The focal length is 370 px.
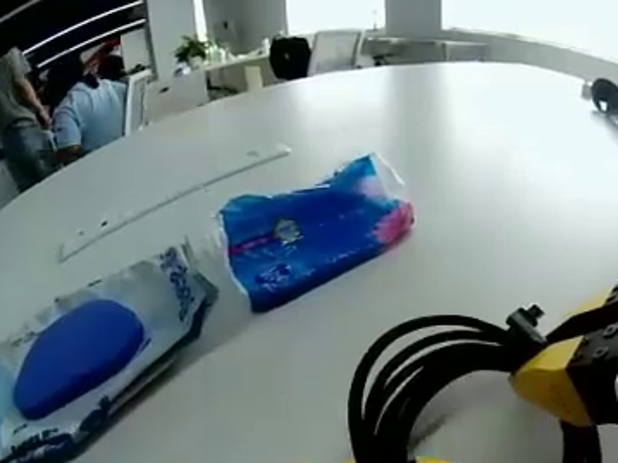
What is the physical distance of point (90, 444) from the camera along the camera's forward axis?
14.8 cm

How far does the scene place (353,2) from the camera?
3087 mm

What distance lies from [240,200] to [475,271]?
0.513 feet

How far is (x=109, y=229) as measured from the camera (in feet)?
1.183

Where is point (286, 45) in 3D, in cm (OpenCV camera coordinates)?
(-19.5, -124.2, 220.5)

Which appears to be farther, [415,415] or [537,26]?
[537,26]

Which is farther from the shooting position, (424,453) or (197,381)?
(197,381)

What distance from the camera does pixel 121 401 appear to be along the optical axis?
0.161 metres

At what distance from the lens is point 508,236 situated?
24.1 cm

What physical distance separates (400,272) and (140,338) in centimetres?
16.7

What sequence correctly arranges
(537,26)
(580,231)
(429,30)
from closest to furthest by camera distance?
(580,231)
(537,26)
(429,30)

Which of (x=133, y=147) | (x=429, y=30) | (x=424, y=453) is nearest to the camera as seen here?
(x=424, y=453)

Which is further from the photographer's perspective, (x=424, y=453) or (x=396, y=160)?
(x=396, y=160)

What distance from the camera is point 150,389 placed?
17.4cm

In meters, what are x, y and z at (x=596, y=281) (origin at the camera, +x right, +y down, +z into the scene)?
(0.190, 0.024, 0.187)

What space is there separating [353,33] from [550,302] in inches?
99.69

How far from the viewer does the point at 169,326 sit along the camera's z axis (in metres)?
0.195

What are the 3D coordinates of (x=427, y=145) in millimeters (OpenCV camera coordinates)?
(136, -107, 412)

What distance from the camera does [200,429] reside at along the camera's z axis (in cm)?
15.0

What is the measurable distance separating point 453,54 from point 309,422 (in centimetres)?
240.1

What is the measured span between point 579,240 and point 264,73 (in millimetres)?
3825

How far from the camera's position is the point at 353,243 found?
0.793 feet

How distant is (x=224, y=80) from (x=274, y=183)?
464.3cm
